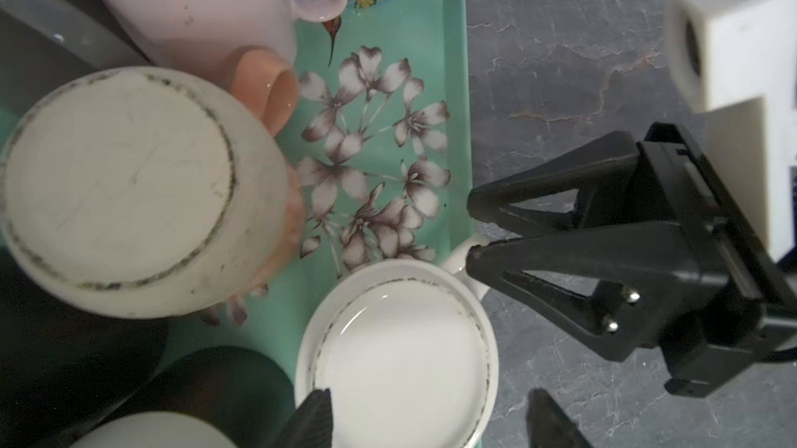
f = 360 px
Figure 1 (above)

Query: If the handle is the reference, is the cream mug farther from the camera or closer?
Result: closer
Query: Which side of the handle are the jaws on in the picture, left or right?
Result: right
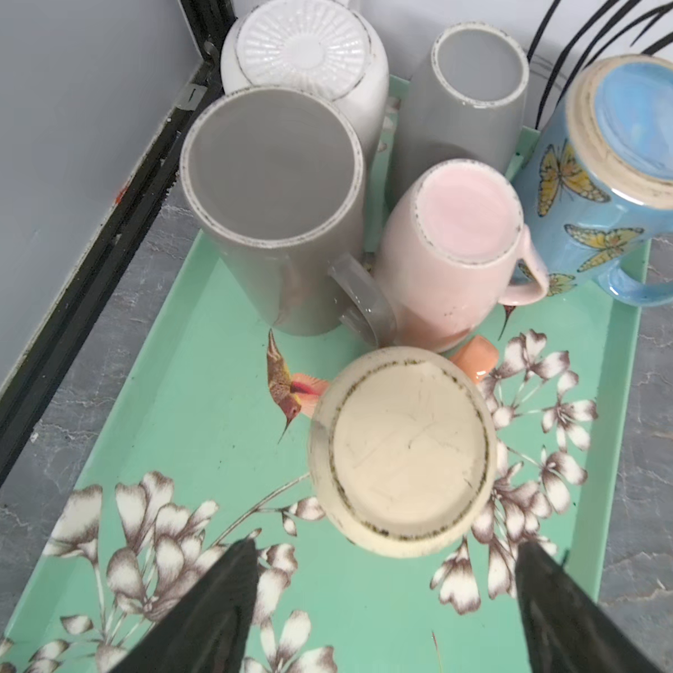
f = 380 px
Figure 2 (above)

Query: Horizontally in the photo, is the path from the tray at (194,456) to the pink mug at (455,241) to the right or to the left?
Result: right
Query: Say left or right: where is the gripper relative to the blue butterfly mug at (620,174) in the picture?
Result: left
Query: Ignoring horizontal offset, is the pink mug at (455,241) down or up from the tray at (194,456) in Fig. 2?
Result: up
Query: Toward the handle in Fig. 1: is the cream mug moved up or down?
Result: up
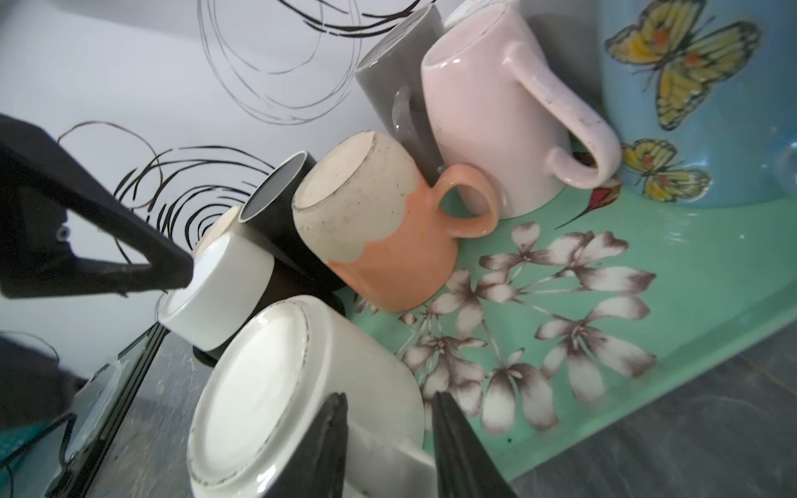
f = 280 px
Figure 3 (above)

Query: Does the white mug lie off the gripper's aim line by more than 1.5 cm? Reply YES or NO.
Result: YES
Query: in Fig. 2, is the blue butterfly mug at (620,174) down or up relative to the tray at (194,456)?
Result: up
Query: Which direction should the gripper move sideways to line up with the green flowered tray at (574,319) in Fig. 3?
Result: right
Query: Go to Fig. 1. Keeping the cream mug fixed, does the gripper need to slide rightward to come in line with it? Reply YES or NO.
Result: NO
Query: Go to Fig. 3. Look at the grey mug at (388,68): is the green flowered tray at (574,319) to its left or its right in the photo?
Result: right
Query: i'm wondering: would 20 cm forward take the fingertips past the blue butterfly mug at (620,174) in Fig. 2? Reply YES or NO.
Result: YES
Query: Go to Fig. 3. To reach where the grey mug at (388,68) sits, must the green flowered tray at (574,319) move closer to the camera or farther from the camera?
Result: farther
